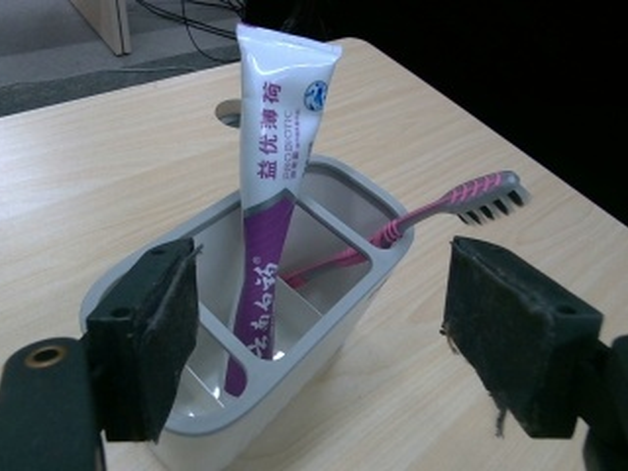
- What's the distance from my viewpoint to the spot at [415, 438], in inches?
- 10.3 in
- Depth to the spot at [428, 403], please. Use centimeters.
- 27.7 cm
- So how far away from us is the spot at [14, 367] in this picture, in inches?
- 2.4 in
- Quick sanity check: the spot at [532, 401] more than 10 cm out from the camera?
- nope
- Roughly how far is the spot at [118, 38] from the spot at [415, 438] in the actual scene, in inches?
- 63.8 in
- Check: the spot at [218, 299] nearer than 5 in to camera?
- nope
